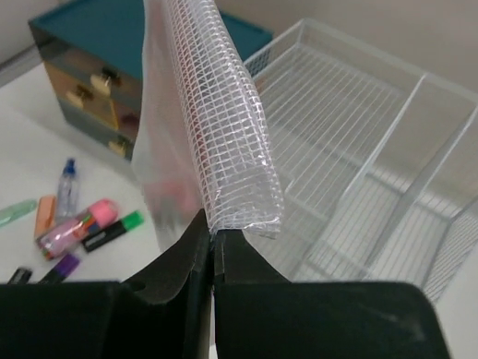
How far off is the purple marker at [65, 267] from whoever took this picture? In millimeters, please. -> 559 millimeters
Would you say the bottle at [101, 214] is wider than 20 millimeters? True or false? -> true
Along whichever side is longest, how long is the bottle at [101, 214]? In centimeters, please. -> 13.0 centimeters
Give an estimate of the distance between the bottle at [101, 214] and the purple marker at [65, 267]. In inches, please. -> 3.7 inches
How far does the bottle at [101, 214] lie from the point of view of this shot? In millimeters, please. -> 595 millimeters
